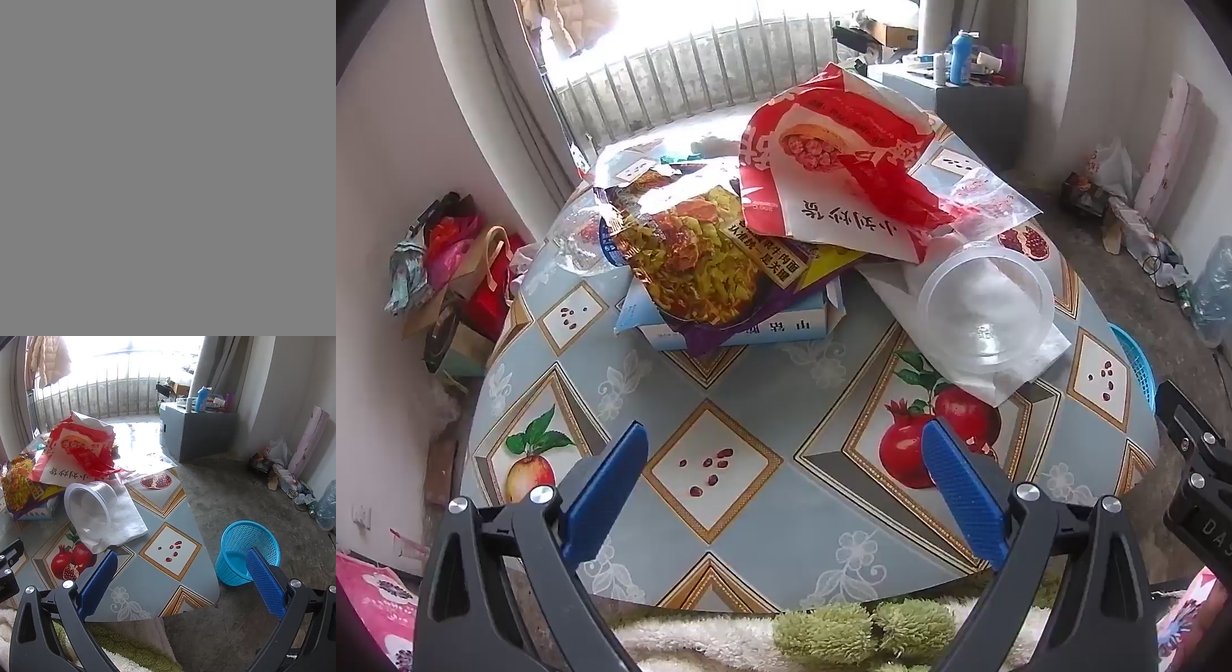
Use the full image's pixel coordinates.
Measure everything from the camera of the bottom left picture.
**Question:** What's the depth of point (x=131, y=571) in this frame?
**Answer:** 19.3 centimetres

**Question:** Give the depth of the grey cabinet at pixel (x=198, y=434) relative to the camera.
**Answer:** 109.7 centimetres

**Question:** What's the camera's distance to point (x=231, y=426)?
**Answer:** 119.3 centimetres

